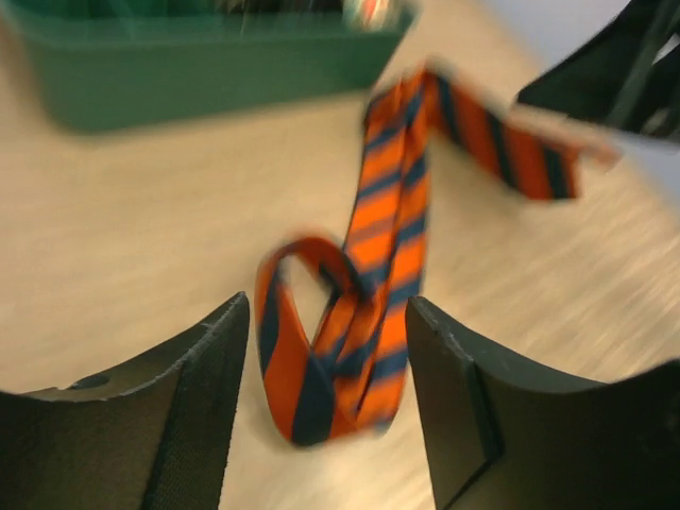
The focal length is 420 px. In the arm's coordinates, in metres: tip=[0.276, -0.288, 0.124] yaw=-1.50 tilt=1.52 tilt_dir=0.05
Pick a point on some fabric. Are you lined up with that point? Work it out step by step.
Fabric: pixel (312, 388)
Where the gripper would land if it went straight down: (289, 370)
Offset right in the picture ≈ 0.013 m
Offset up in the picture ≈ -0.007 m
Picture right, in the arm's axes = (cos(yaw), sin(yaw)) = (cos(-1.50), sin(-1.50)) = (0.071, -0.997)
Picture up, in the arm's axes = (-sin(yaw), cos(yaw)) = (0.997, 0.071)
Move = offset right × picture right + offset up × picture up = 0.013 × (0.071, -0.997) + (-0.007) × (0.997, 0.071) = (-0.006, -0.013) m
Target = tip + move = (0.276, -0.288) + (-0.006, -0.013) = (0.270, -0.301) m
Distance to move = √((-0.006)² + (-0.013)²) = 0.014 m
Lined up (within 0.02 m)? 0.014 < 0.02, so yes
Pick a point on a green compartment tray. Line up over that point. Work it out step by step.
Green compartment tray: pixel (117, 64)
Where the gripper would land if it went straight down: (289, 370)
Offset right in the picture ≈ -0.116 m
Offset up in the picture ≈ 0.155 m
Picture right, in the arm's axes = (cos(yaw), sin(yaw)) = (cos(-1.50), sin(-1.50)) = (0.071, -0.997)
Picture up, in the arm's axes = (-sin(yaw), cos(yaw)) = (0.997, 0.071)
Move = offset right × picture right + offset up × picture up = -0.116 × (0.071, -0.997) + 0.155 × (0.997, 0.071) = (0.146, 0.127) m
Target = tip + move = (0.276, -0.288) + (0.146, 0.127) = (0.422, -0.161) m
Distance to move = √(0.146² + 0.127²) = 0.194 m
Lined up before the move (within 0.02 m)? 0.194 ≥ 0.02, so no
